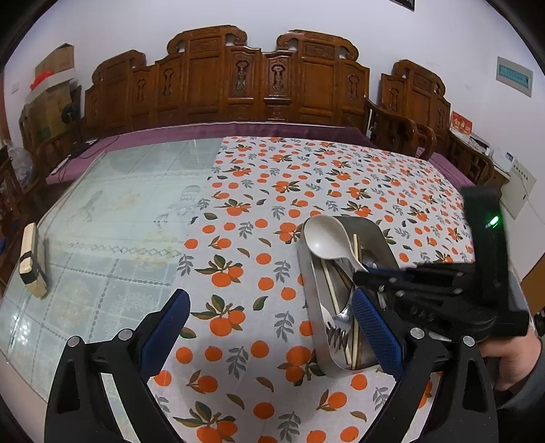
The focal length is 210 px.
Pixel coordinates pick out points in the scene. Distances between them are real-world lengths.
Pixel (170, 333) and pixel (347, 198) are 17 in apart.
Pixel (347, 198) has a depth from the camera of 17 in.
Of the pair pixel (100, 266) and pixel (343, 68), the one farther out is pixel (343, 68).
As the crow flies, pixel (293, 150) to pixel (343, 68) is 38 in.
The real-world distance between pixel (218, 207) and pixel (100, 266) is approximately 10 in.
